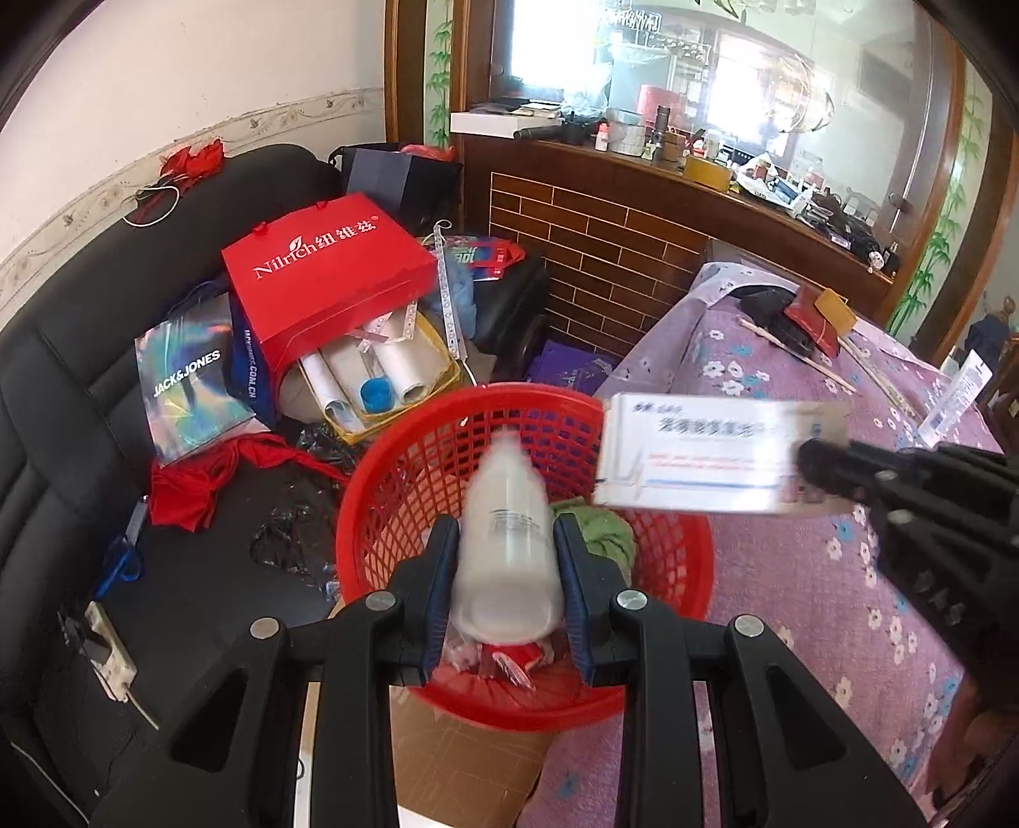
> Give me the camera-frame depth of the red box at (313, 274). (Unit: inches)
Looks like 23.3 in.
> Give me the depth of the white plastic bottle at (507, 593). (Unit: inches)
Looks like 3.7 in.
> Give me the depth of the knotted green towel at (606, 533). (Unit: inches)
Looks like 9.9 in.
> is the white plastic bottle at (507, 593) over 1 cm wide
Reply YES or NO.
YES
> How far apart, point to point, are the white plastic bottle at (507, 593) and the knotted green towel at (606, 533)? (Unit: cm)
Looks like 17.3 cm.
